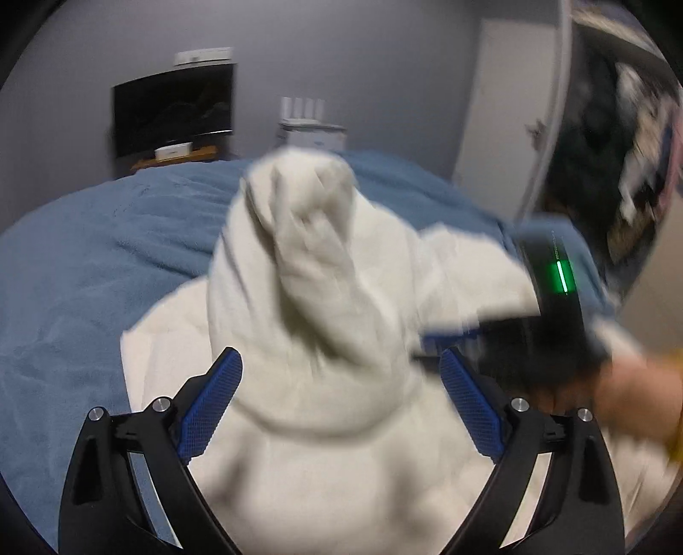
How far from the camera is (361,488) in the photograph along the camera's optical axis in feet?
0.441

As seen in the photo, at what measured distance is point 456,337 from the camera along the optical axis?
19.7 cm

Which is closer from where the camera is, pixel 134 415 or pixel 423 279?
pixel 134 415

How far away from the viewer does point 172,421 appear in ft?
0.202

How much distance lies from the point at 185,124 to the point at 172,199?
1042mm

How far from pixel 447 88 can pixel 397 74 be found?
546 millimetres

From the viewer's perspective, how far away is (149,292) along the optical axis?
0.944ft

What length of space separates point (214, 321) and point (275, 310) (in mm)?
59

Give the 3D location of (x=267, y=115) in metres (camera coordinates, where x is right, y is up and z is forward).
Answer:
(-0.440, 0.986, 1.311)

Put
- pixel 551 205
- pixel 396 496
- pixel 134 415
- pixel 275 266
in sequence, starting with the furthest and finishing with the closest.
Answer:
pixel 551 205
pixel 275 266
pixel 396 496
pixel 134 415

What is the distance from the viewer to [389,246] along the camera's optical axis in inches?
11.61

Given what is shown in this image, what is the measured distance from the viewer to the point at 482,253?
37.9 cm

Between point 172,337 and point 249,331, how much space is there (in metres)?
0.119

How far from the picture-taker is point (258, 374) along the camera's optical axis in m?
0.172

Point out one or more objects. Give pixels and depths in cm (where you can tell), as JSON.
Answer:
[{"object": "dark television", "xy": [173, 113], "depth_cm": 100.1}, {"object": "white router", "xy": [305, 113], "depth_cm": 139.6}, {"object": "bed", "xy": [86, 265]}, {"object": "white door", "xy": [508, 115], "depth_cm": 150.6}]

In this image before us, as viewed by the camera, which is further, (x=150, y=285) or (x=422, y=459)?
(x=150, y=285)

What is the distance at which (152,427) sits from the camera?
0.053 m

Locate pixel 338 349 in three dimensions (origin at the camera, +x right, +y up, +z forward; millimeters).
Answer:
(-2, -49, 180)
